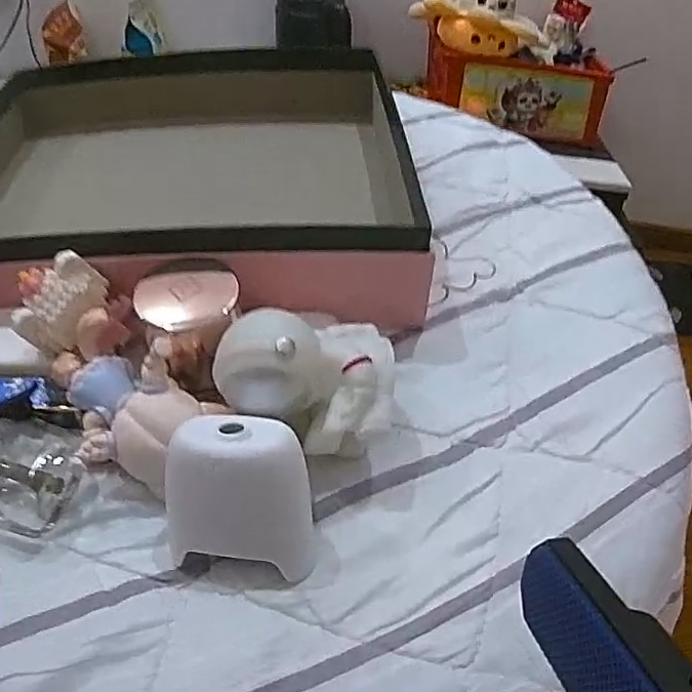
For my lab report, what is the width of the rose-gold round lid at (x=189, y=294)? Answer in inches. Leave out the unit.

1.8

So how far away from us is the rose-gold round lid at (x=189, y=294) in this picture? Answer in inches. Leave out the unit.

10.3

